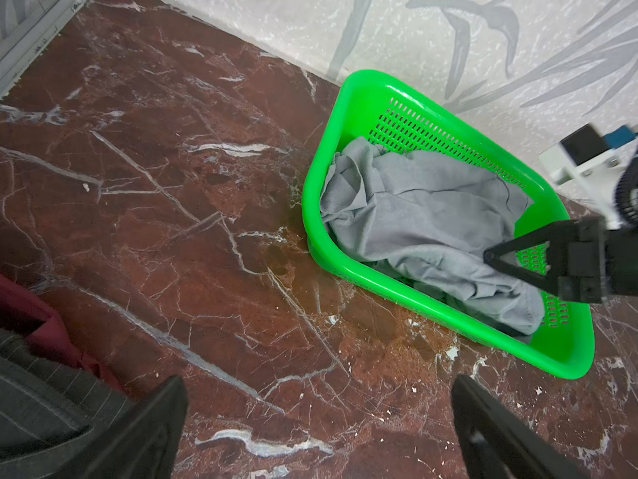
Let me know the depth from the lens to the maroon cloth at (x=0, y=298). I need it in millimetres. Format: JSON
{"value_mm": 180}
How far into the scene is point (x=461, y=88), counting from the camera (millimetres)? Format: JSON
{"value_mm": 474}
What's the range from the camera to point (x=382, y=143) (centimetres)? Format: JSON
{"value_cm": 40.2}
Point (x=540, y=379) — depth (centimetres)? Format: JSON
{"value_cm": 39.1}
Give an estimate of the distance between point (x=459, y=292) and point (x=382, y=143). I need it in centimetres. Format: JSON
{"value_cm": 22.3}
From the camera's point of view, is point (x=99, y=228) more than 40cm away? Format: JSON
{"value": false}
